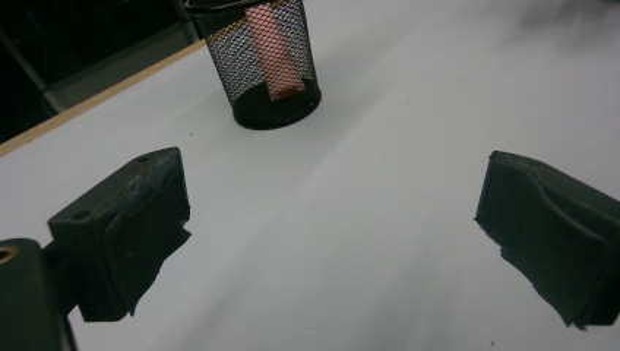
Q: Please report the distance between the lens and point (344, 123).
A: 25.7 cm.
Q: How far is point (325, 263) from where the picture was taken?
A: 16.5 cm.
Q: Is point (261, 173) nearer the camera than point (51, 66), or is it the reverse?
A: Point (261, 173).
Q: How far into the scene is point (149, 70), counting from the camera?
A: 47.9 cm.
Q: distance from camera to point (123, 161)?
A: 27.9 cm.
